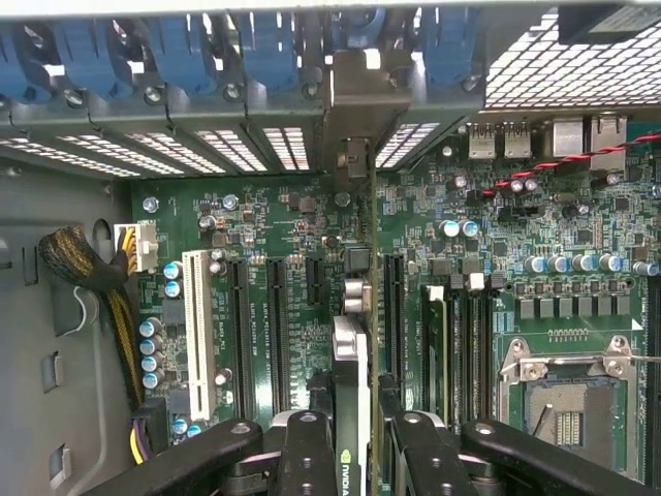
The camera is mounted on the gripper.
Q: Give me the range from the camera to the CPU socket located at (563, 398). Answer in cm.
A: Around 22.0 centimetres
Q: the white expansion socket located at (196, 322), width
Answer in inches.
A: Around 0.5 inches
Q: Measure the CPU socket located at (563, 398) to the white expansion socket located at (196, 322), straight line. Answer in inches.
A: Around 7.9 inches
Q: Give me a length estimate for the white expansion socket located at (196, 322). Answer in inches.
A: Around 3.4 inches
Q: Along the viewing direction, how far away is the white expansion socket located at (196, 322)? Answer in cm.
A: Around 20.6 centimetres
